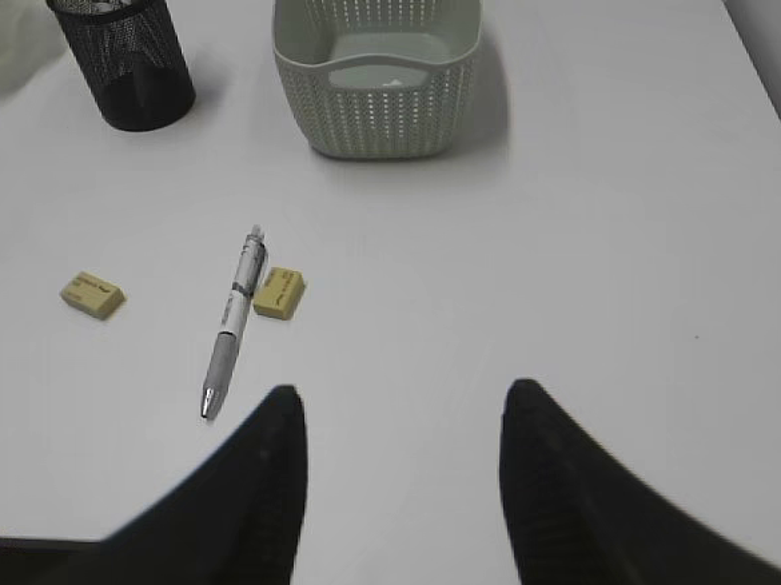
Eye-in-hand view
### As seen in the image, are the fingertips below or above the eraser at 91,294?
Below.

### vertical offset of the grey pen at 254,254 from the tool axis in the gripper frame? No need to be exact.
Down: 8 cm.

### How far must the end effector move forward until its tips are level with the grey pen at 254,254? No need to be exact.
31 cm.

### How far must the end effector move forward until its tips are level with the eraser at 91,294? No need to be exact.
28 cm.

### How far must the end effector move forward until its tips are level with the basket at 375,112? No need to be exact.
36 cm.

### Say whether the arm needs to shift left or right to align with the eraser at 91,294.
Left.

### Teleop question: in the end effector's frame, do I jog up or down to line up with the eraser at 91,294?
Down.

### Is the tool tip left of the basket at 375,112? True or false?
False.

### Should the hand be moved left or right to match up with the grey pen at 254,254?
Left.

